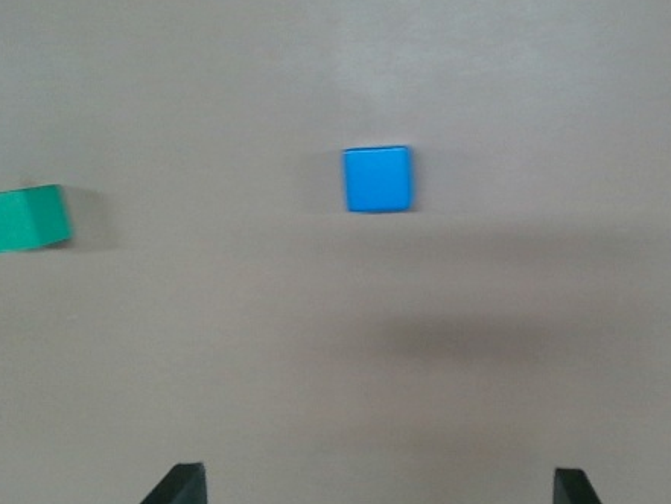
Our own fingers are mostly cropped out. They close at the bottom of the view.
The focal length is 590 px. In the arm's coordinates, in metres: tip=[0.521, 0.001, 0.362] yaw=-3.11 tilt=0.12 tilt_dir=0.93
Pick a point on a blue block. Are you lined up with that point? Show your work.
Blue block: pixel (378, 171)
Spot straight below the gripper: (438, 247)
Gap right in the picture ≈ -0.045 m
Gap up in the picture ≈ 0.069 m
Picture right, in the arm's axes = (cos(yaw), sin(yaw)) = (cos(-3.11), sin(-3.11)) = (-1.000, -0.032)
Picture up, in the arm's axes = (-sin(yaw), cos(yaw)) = (0.032, -1.000)
Move = gap right * picture right + gap up * picture up = -0.045 * (-1.000, -0.032) + 0.069 * (0.032, -1.000) = (0.047, -0.068) m
New position = tip + move = (0.521, 0.001) + (0.047, -0.068) = (0.568, -0.067) m
Distance to move = sqrt(0.047^2 + (-0.068)^2) = 0.083 m
Lined up (within 0.02 m)? 0.083 >= 0.02, so no
